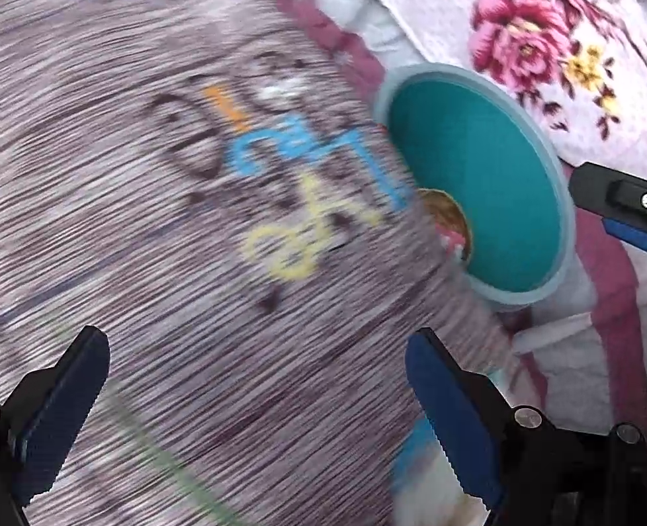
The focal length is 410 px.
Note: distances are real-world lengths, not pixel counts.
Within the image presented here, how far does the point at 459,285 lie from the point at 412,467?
3.79 inches

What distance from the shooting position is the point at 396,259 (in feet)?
0.65

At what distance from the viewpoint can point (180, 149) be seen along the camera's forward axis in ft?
0.58

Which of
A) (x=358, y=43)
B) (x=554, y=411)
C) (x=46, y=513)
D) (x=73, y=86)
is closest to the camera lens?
(x=46, y=513)

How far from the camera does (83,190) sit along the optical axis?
0.501ft

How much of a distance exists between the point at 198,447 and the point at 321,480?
0.05m

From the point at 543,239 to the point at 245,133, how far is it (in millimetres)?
334

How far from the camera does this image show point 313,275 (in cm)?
18.0

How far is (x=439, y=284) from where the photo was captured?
20.2 cm

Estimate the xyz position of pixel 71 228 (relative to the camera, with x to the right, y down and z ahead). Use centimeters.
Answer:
(-10.4, -1.3, 14.6)

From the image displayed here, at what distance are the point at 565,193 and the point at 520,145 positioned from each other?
7.5cm

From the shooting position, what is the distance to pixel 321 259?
0.18 meters

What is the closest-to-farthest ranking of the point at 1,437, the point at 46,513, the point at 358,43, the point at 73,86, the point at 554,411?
the point at 1,437, the point at 46,513, the point at 73,86, the point at 554,411, the point at 358,43

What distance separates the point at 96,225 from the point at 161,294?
0.04 meters

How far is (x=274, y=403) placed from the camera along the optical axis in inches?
6.19

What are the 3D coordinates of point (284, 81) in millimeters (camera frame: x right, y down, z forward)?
(-19, -99, 206)

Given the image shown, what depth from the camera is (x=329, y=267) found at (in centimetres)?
18.3

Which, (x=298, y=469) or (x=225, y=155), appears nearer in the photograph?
(x=298, y=469)

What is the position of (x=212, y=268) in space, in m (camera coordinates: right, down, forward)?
(-0.046, 0.002, 0.165)

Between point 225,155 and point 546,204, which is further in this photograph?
point 546,204

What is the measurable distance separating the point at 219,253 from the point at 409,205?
105mm

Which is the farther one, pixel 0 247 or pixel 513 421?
pixel 0 247

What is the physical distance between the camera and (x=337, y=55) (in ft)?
1.97
